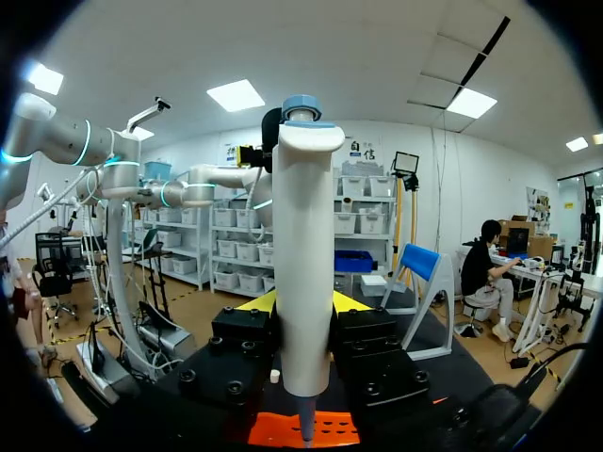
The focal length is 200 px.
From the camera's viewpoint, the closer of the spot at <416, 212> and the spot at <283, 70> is the spot at <283, 70>.
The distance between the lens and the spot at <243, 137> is 3.0 meters.
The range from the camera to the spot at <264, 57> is 1.4 meters.
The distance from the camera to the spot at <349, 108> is 2.4 meters.
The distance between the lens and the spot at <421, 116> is 2.2 meters.
